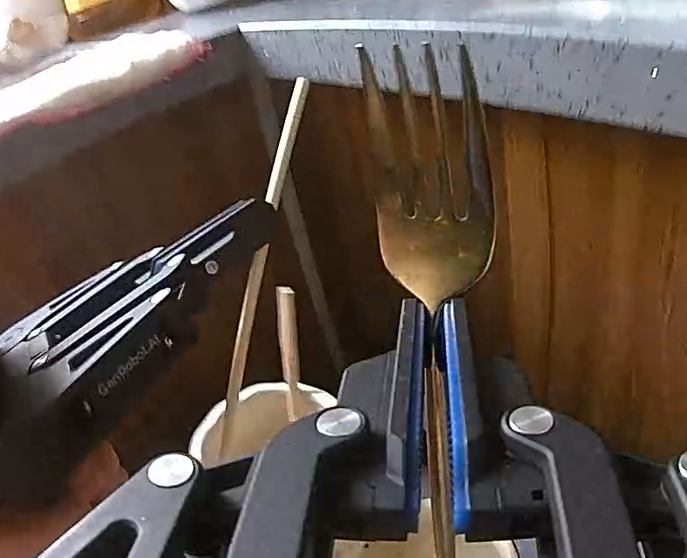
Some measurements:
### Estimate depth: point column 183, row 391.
53.5 cm.

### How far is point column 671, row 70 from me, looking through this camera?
18.8 cm.

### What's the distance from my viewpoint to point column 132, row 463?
50.2 cm.

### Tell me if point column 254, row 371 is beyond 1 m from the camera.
No.

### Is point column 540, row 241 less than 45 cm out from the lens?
Yes.

